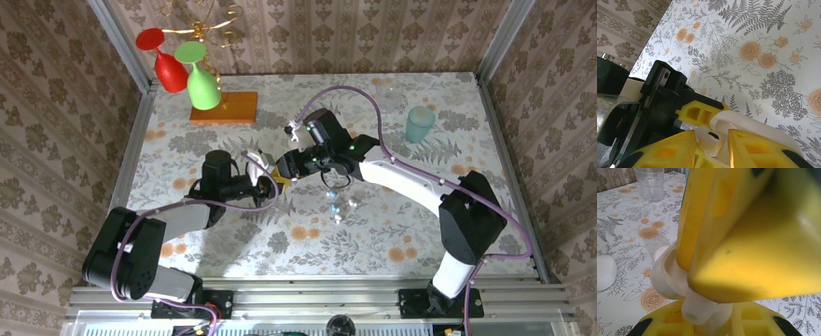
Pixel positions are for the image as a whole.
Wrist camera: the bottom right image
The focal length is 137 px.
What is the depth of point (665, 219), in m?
0.378
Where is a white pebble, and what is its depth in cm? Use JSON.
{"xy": [604, 271], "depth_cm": 20.8}
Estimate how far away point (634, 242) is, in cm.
29.8
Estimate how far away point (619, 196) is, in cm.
44.0
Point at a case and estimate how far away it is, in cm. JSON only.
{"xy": [665, 276], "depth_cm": 5.1}
